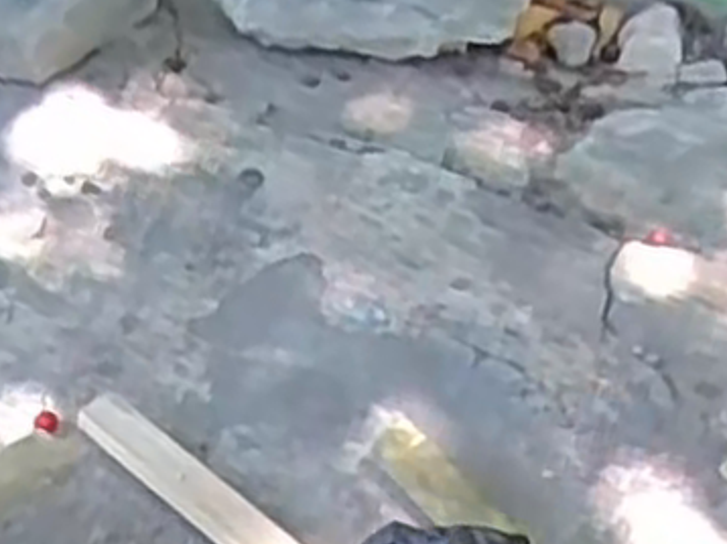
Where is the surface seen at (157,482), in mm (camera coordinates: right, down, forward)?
(-117, 119, 807)

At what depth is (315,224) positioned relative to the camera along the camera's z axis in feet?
3.421

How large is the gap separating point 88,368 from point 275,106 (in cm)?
32.7

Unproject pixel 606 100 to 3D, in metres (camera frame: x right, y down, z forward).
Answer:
(0.194, -0.136, 1.200)

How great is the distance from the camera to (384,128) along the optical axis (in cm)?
114.0

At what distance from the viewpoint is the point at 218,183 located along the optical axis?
107.1 centimetres

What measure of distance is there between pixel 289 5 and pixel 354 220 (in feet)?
0.770

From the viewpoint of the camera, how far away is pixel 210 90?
3.830 ft

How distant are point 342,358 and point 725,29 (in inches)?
20.19

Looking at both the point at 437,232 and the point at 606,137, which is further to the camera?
the point at 606,137

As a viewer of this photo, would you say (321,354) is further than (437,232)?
No

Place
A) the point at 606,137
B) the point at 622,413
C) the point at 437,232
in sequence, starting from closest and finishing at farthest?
the point at 622,413
the point at 437,232
the point at 606,137

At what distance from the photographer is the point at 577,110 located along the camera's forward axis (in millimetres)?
1195

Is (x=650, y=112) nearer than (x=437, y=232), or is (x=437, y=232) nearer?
(x=437, y=232)

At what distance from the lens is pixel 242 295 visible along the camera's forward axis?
3.184ft

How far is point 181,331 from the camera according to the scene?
94.1 cm

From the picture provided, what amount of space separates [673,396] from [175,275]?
1.109 ft

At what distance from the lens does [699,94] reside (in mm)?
1191

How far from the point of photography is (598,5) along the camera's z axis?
4.258 ft

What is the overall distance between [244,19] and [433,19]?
153mm

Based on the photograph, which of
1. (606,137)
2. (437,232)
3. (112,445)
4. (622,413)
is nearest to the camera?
(112,445)

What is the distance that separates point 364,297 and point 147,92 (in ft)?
0.987

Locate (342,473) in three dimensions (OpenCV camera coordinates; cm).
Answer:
(-1.3, 12.0, 85.7)
